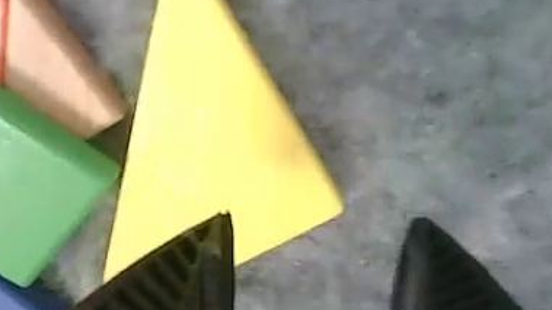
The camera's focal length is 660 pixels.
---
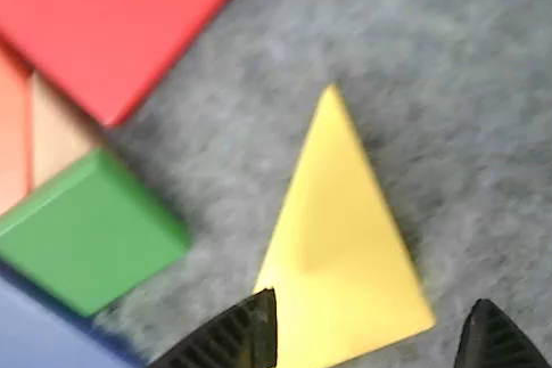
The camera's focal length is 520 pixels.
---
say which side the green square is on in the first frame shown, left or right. Left
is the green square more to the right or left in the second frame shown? Left
